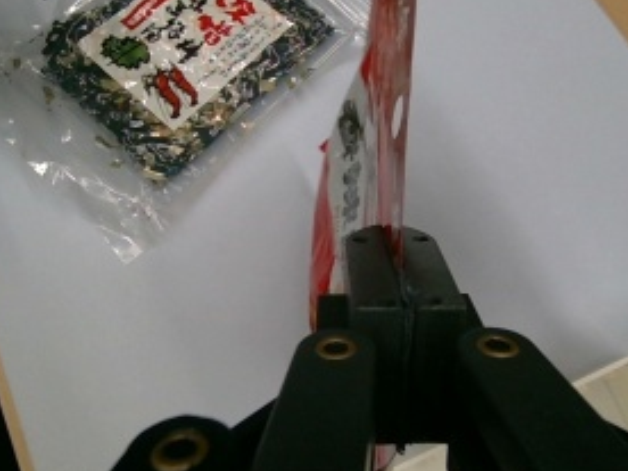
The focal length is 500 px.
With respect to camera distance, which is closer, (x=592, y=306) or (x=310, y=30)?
(x=592, y=306)

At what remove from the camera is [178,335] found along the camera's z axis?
0.317 metres

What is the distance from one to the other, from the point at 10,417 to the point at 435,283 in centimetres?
31.8

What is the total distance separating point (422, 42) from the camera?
1.231 ft

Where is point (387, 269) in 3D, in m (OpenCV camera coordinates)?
(0.014, 0.006, 0.091)

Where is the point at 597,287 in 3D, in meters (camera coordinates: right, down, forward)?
(0.192, 0.035, 0.322)

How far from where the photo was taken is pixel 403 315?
3.07 inches

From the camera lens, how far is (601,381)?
0.975 feet

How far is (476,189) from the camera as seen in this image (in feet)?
1.122

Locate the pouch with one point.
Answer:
(372, 149)

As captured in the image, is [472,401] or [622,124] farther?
[622,124]

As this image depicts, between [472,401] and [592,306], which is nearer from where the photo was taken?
[472,401]

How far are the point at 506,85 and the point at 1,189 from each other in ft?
1.206

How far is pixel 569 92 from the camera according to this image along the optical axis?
1.191ft

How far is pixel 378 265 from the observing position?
0.092 m

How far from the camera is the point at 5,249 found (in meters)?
0.336

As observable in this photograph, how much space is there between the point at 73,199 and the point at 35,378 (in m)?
0.115

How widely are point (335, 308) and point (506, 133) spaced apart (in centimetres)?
31.1
